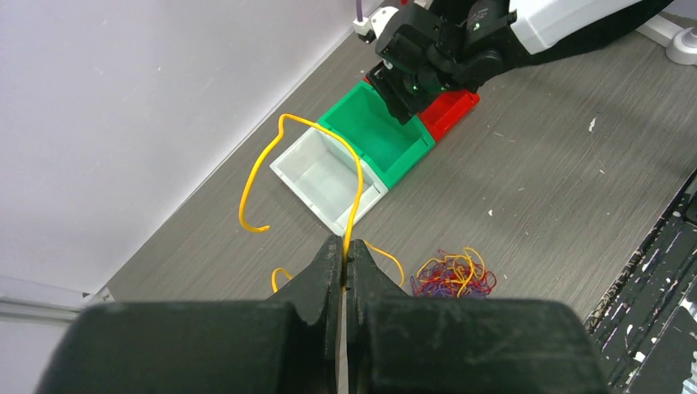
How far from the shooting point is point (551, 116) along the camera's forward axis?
24.72 inches

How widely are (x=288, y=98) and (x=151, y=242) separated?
436mm

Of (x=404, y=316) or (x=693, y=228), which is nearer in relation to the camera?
(x=404, y=316)

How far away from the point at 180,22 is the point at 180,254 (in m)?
0.435

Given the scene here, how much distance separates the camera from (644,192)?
1.760ft

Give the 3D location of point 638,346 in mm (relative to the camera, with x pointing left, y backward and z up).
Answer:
(-381, -461, -194)

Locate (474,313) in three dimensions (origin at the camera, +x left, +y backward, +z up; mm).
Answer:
(-12, -34, -11)

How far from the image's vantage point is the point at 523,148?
0.617 m

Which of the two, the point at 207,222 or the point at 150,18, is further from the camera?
the point at 207,222

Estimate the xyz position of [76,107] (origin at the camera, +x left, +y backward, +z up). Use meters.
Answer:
(0.429, -0.554, 0.144)

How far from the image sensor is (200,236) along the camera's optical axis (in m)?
0.726

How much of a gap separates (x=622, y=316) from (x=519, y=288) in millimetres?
131

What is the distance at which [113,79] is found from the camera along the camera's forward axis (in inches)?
22.36

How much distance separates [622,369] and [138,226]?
2.835 feet

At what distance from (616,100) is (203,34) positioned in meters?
0.734

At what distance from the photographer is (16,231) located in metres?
0.585

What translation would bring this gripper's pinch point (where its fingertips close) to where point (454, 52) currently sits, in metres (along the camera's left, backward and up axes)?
(-0.124, -0.258, 0.187)

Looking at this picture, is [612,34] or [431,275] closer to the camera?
[431,275]

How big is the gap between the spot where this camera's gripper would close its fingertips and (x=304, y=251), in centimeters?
51.1

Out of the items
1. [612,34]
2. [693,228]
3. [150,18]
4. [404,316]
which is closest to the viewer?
[404,316]

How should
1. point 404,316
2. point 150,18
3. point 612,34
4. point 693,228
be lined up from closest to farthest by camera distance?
point 404,316
point 693,228
point 150,18
point 612,34

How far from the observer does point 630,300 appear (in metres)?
0.485

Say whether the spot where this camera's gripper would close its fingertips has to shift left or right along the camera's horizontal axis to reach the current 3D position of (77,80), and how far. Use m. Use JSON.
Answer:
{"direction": "left", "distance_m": 0.410}

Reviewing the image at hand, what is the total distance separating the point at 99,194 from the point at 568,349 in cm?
78.1

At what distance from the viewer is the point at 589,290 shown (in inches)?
19.82

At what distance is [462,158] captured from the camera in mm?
641

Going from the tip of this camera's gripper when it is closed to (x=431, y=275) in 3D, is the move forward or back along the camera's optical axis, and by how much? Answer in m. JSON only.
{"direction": "forward", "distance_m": 0.419}
